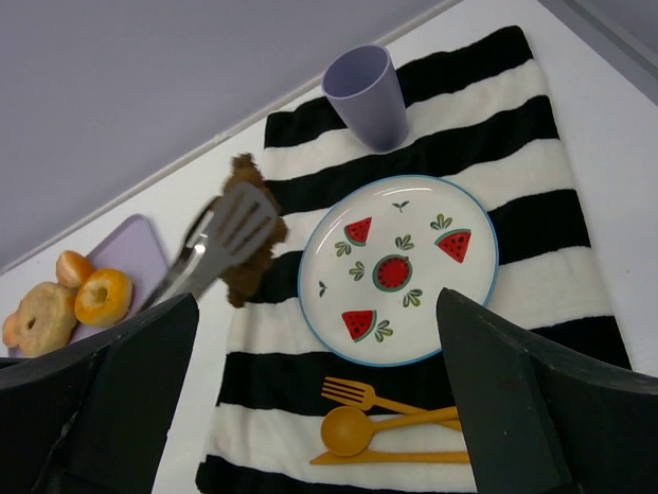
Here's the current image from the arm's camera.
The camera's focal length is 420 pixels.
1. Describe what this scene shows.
A place setting is laid out on a black and white striped cloth on a white surface, with a decorated plate, a cup and some yellow-orange utensils. On the left, a slotted metal utensil is near a brown item, and bread-like rounds sit on a purple tray. Dark gripper fingers show at the bottom of the view.
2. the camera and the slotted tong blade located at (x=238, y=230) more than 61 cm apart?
no
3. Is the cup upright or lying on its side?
Upright
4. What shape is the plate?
Round
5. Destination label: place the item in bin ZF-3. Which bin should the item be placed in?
The item should be placed in bin ZF-3.
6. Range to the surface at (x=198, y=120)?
69.1 cm
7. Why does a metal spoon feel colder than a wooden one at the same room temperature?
Metal conducts heat away from your hand faster than wood does.
